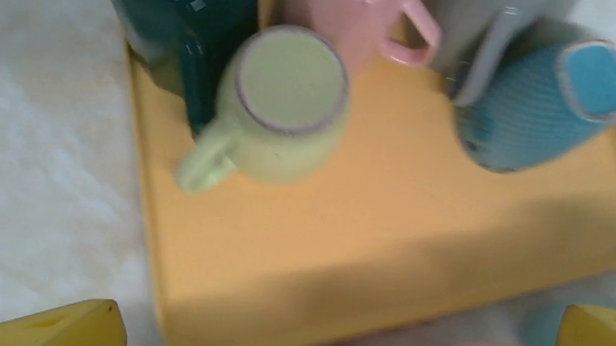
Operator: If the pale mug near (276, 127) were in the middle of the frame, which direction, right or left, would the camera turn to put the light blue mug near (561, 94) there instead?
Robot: right
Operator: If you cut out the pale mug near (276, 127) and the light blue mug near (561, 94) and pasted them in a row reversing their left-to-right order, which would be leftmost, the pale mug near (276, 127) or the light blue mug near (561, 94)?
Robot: the light blue mug
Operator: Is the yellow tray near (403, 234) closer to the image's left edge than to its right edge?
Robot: no
